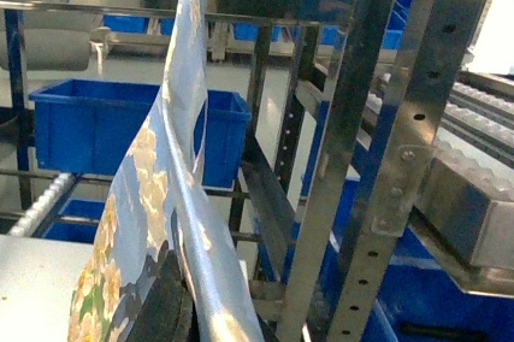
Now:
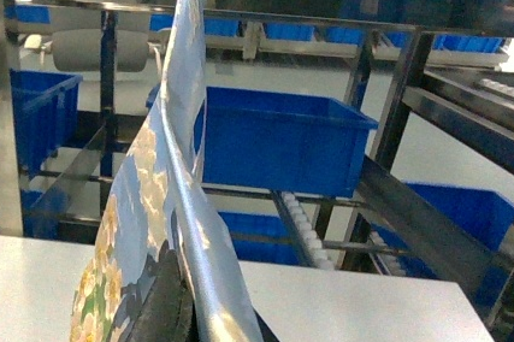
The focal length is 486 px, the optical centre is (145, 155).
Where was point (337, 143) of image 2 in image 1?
[213, 135]
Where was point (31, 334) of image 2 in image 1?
out of view
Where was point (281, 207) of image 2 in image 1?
hidden
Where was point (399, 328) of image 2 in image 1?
hidden
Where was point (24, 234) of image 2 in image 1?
out of view
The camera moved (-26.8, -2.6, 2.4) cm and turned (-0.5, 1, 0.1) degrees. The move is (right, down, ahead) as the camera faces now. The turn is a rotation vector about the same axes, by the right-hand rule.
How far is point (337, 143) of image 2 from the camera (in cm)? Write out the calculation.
Match in image 1: (213, 135)
Lens distortion: small
With the camera's turn undone = (213, 135) rotated by (0.5, -1, -0.1) degrees = (204, 131)
Disparity in x = 204 - 337 = -133 px
Pixels from centre = 204 - 145 = 59 px
Depth = (focal length * move right - pixels from centre * move ahead) / disparity = (486 * (-26.8) - 59 * 2.4) / (-133) = (-13024.8 - 141.6) / (-133) = -13166.4 / (-133) = 99.0 cm
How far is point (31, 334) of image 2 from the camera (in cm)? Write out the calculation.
Match in image 1: out of view, so can't triangulate
Depth ≈ 50.5 cm
